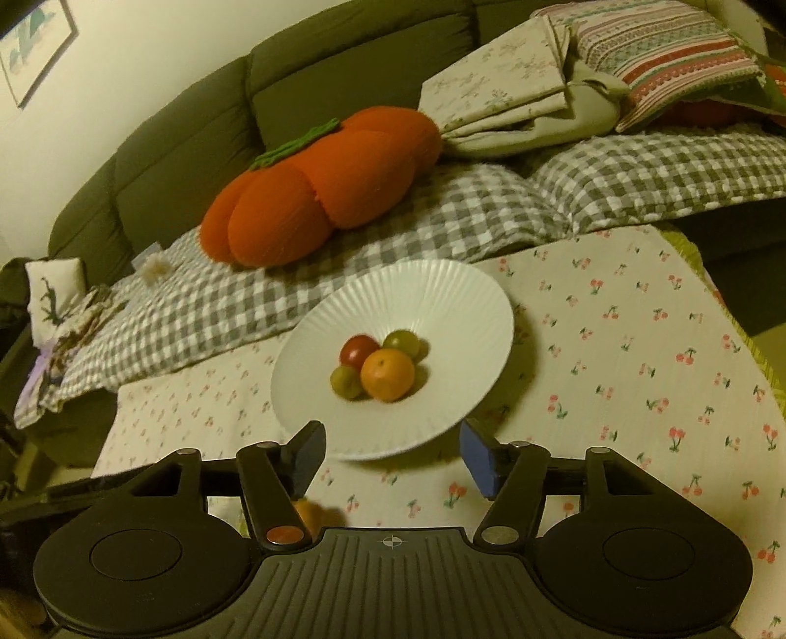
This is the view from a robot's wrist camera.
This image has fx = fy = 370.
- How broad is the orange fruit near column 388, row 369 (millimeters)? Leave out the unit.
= 42
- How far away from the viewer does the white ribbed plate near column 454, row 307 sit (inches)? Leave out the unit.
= 13
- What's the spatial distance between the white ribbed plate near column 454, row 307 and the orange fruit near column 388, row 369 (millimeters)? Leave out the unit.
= 88
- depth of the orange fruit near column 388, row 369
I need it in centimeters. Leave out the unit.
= 28
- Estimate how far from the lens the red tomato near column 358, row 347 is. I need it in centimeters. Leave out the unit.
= 31
